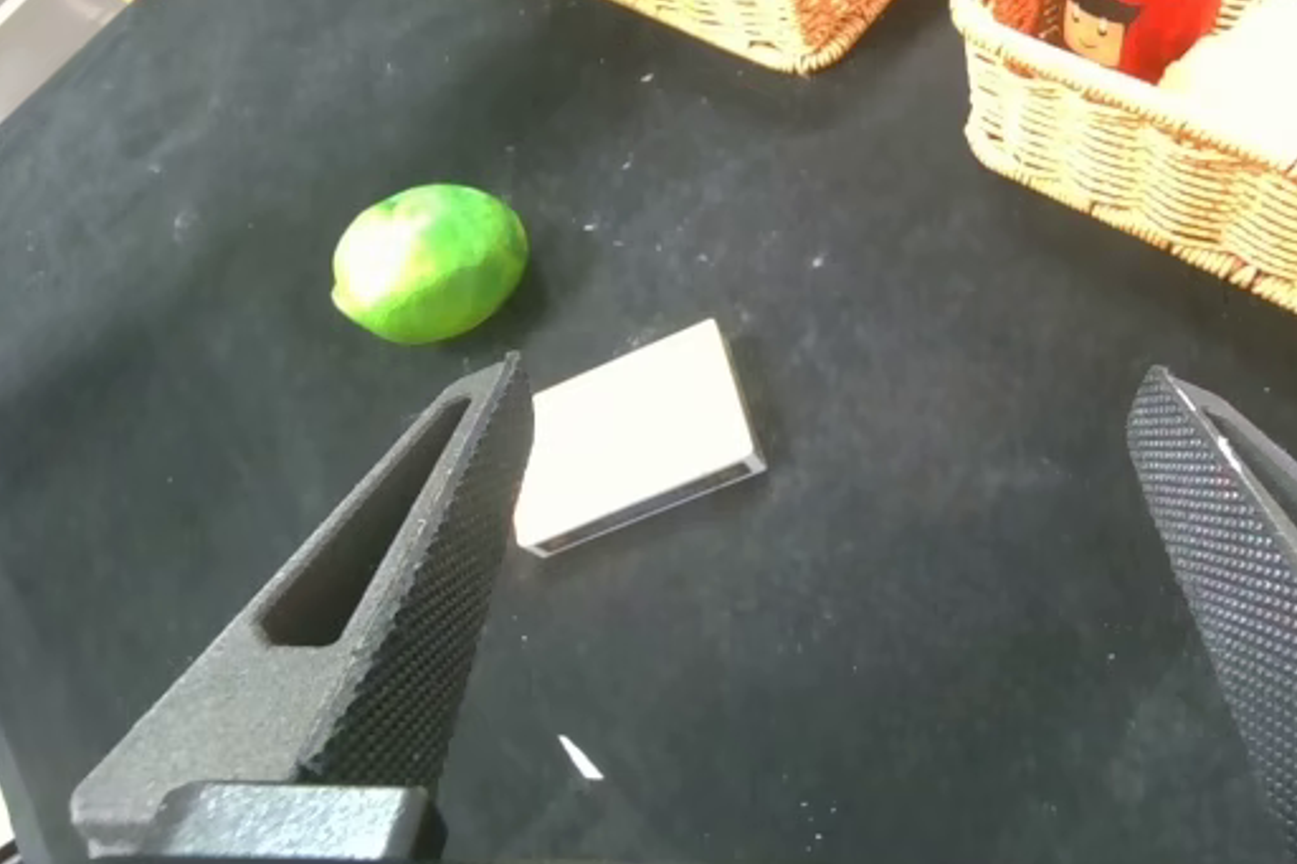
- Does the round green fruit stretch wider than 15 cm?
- no
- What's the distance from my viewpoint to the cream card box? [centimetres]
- about 31.2 cm
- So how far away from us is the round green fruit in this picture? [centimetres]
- about 33.7 cm
